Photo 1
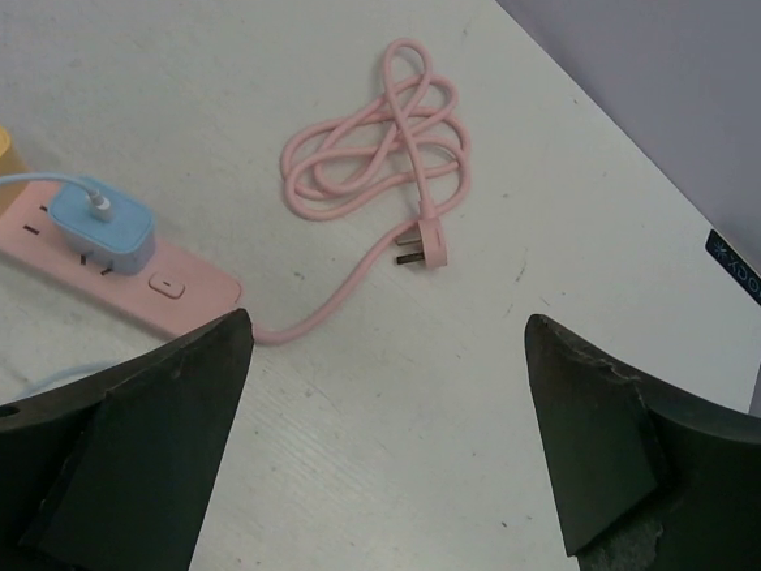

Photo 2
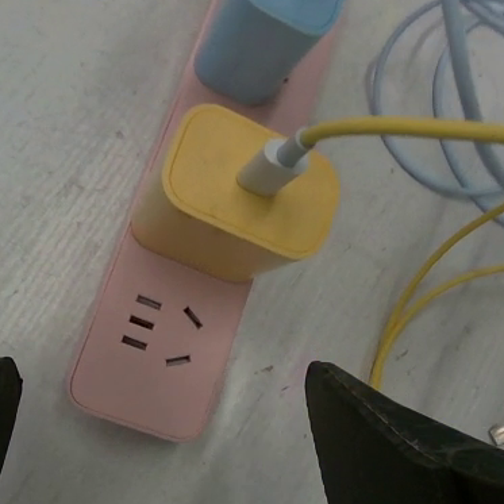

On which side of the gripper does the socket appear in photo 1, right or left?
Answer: Left.
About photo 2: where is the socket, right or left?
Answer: Left.
